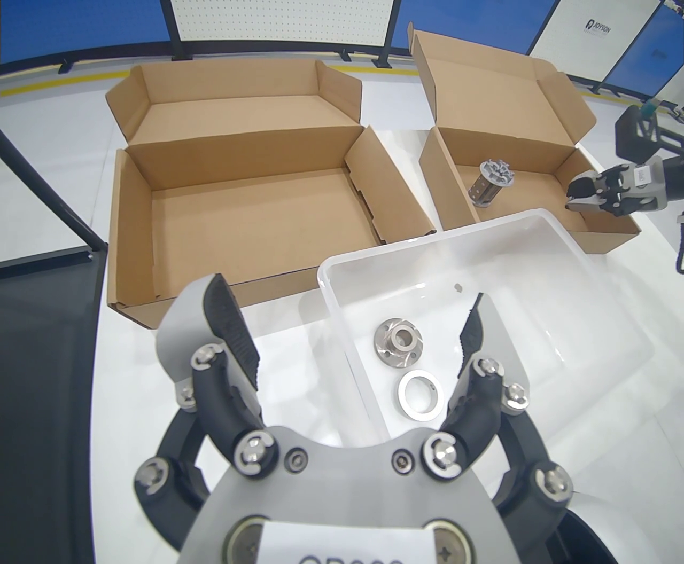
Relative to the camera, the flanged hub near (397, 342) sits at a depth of 28cm.
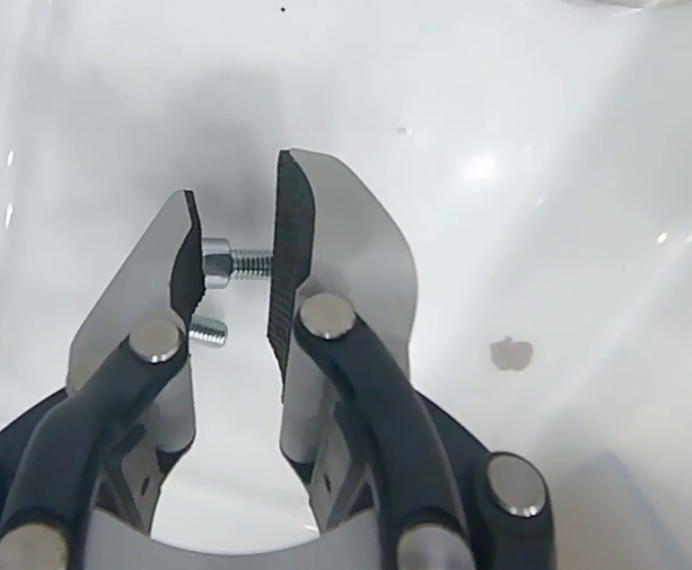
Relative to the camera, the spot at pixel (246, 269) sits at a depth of 15cm.
